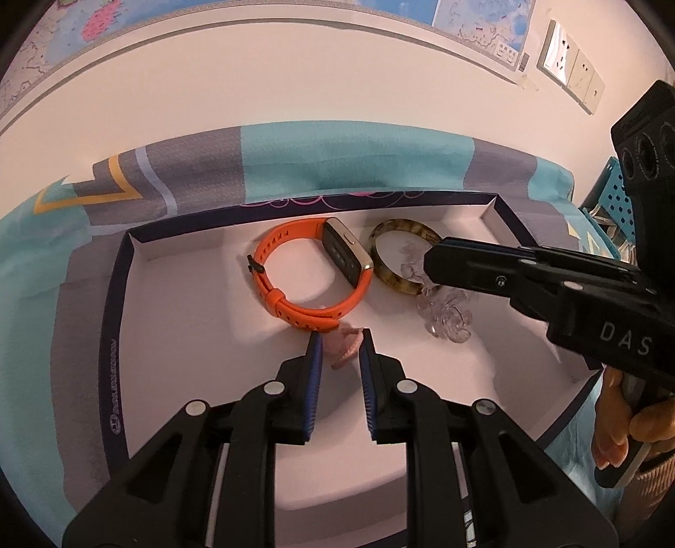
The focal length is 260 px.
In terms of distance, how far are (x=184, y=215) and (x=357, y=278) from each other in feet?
0.359

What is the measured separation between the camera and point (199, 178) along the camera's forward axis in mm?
186

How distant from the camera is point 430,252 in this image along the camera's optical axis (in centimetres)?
11.6

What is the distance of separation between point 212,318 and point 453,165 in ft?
0.928

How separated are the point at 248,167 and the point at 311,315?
14.4cm

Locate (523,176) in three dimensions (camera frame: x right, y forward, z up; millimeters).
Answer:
(291, 314, 150)

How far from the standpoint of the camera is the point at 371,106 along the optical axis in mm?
204

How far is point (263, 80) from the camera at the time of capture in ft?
0.516

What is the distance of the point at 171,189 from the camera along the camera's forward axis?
182mm

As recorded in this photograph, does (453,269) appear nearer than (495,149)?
Yes

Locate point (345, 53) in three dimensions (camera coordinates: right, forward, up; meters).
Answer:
(0.005, 0.156, 0.178)

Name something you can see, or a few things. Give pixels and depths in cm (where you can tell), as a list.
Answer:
- watch (311, 273): 15.5 cm
- clear bead bracelet (446, 316)
- small braided cord (347, 343)
- bangle (390, 276)
- shallow tray (117, 338)
- cloth (337, 155): 21.4 cm

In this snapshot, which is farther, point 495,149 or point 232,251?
point 495,149

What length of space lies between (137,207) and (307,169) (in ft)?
0.535

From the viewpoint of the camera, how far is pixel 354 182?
238 millimetres

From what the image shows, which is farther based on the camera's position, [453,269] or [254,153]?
[254,153]

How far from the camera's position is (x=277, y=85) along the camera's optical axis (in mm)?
165

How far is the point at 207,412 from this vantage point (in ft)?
0.204
